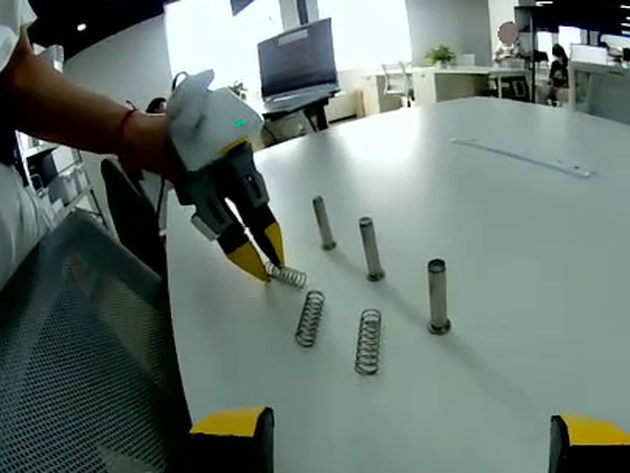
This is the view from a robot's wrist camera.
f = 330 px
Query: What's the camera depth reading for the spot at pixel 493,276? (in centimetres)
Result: 25.3
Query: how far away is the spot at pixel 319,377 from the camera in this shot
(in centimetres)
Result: 21.6
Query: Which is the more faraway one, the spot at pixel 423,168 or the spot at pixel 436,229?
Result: spot at pixel 423,168
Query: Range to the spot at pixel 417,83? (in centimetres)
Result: 369.2
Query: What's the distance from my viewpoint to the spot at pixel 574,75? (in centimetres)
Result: 123.3
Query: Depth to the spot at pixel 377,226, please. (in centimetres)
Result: 37.8
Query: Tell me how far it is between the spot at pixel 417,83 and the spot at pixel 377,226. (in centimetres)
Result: 399.7
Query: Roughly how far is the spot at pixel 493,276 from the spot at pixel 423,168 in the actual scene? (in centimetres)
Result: 29.8
